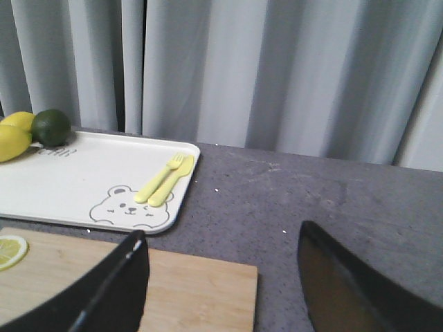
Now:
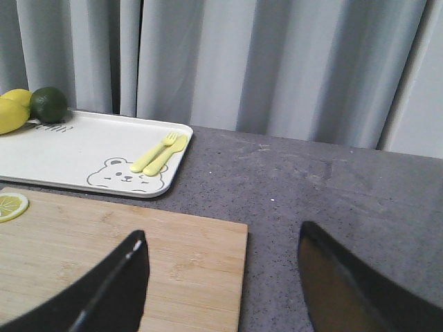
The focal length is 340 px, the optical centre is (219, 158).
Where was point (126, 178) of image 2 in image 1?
[130, 210]
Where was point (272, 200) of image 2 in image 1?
[283, 232]
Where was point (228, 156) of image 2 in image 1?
[236, 179]
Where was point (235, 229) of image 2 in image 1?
[244, 274]
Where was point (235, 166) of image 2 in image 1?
[244, 191]
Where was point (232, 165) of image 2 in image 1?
[241, 190]
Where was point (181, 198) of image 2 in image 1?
[187, 232]
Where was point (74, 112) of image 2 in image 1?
[77, 133]
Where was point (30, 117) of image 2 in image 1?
[32, 142]
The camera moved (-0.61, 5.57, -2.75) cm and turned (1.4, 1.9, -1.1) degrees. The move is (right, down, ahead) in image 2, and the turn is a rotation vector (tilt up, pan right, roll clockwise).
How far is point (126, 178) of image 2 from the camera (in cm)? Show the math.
Same point in image 1: (130, 210)
Lens distortion: small
With the camera's turn undone = (130, 210) rotated by (-1.4, -1.9, 1.1) degrees = (116, 217)
Disparity in y = 217 - 178 = 39 px
Pixels from centre = 217 - 158 = 59 px
Depth = (focal length · move down - pixels from centre · move ahead) / disparity = (340 · 5.57 - 59 · (-2.75)) / 39 = (1893.8 - (-162.25)) / 39 = 2056.05 / 39 = 52.7 cm
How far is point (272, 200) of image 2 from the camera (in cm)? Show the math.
Same point in image 1: (283, 232)
Lens distortion: small
With the camera's turn undone = (283, 232) rotated by (-1.4, -1.9, 1.1) degrees = (270, 241)
Disparity in y = 241 - 200 = 41 px
Pixels from centre = 241 - 158 = 83 px
Depth = (focal length · move down - pixels from centre · move ahead) / disparity = (340 · 5.57 - 83 · (-2.75)) / 41 = (1893.8 - (-228.25)) / 41 = 2122.05 / 41 = 51.8 cm
